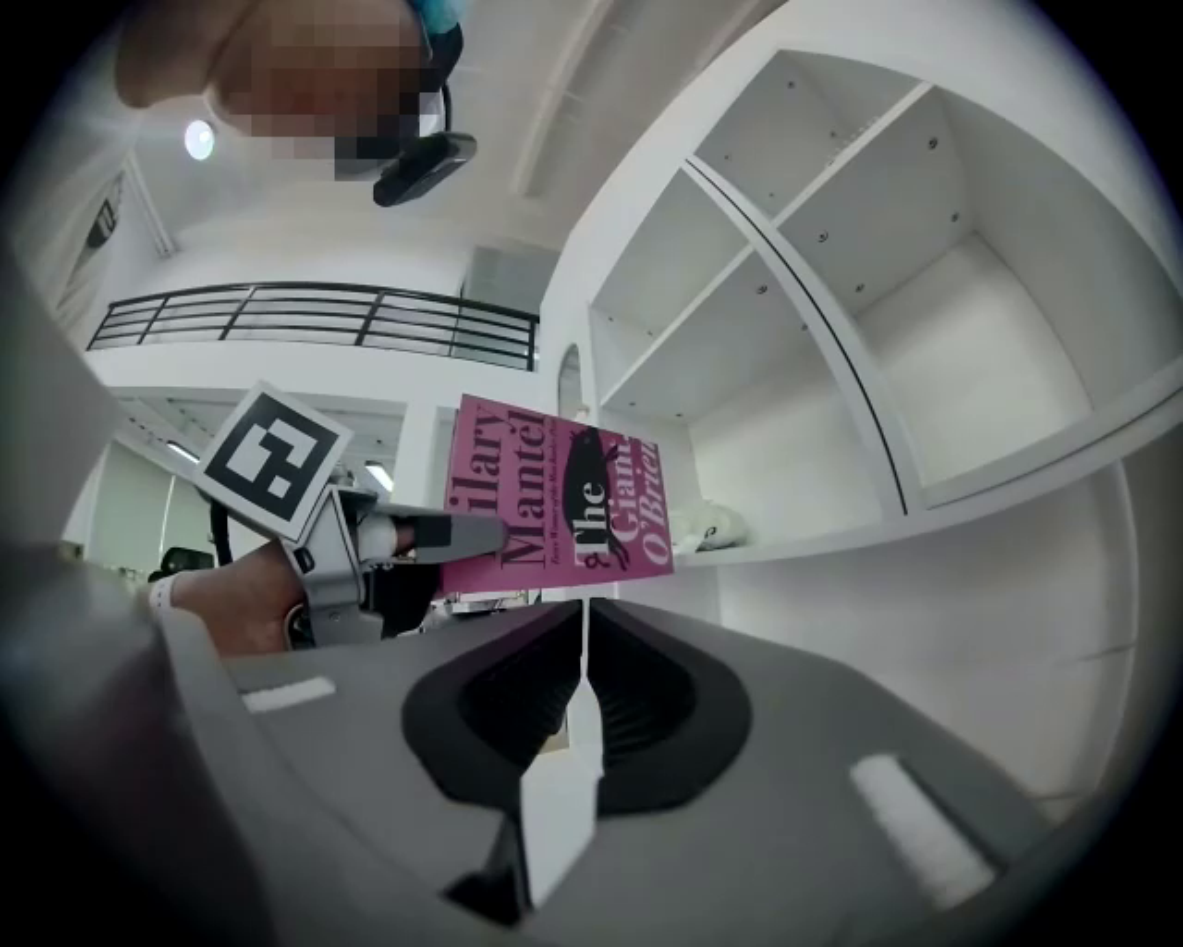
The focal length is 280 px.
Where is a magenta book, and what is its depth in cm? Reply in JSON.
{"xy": [577, 494], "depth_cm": 25.8}
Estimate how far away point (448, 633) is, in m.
0.071
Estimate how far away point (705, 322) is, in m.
0.359
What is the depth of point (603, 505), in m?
0.269
